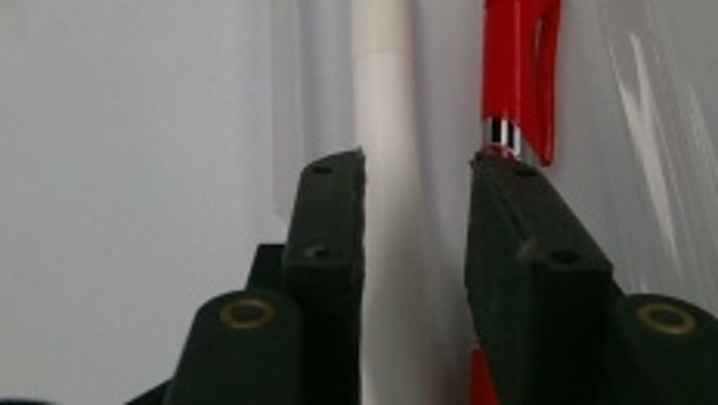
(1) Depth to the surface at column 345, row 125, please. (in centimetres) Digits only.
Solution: 14.3
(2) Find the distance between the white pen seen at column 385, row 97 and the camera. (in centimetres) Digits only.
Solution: 12.9
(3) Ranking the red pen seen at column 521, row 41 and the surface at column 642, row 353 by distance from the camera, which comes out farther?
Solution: red pen seen at column 521, row 41
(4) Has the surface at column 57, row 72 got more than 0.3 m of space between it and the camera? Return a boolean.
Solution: false
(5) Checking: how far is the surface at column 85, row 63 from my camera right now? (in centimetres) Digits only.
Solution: 15.3
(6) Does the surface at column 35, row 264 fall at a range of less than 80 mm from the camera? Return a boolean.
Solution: false
